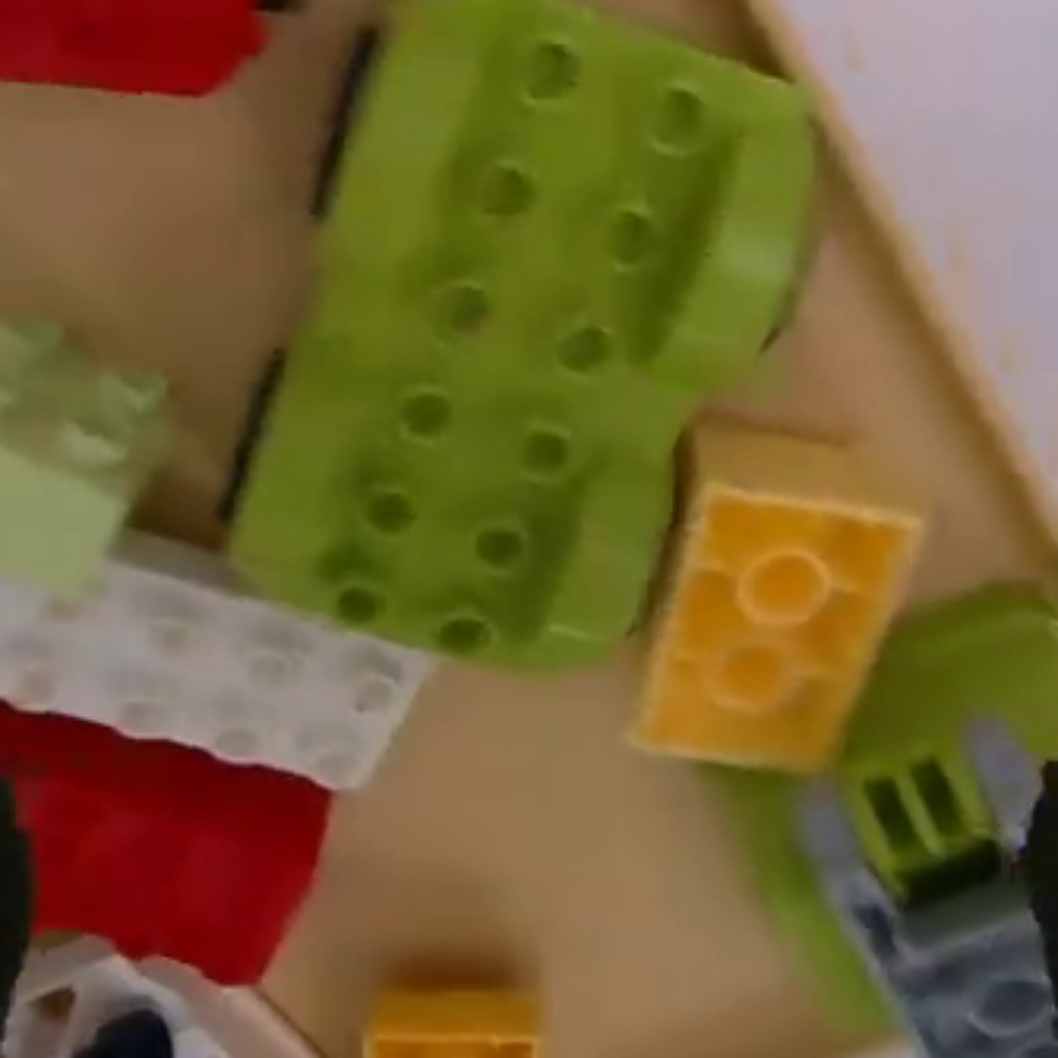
camera range to the tray (meters)	0.233
width (the yellow brick) (meters)	0.033
the green car end-to-end length (meters)	0.092
the yellow brick size along longest axis (meters)	0.051
true width of the green car (meters)	0.053
depth to the yellow brick (meters)	0.179
